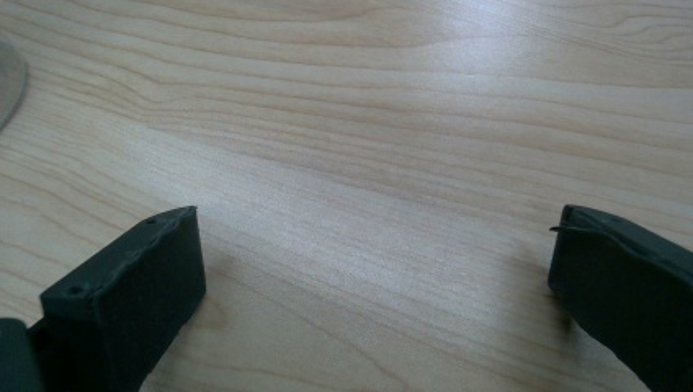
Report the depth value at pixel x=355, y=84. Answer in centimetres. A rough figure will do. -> ~13 centimetres
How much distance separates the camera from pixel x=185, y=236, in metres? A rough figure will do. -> ~0.07 metres
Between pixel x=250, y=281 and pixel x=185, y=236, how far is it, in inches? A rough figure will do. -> ~1 inch
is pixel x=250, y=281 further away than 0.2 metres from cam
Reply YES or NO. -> NO
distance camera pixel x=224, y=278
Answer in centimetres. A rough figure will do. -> ~10 centimetres
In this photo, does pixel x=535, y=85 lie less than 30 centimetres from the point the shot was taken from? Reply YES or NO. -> YES
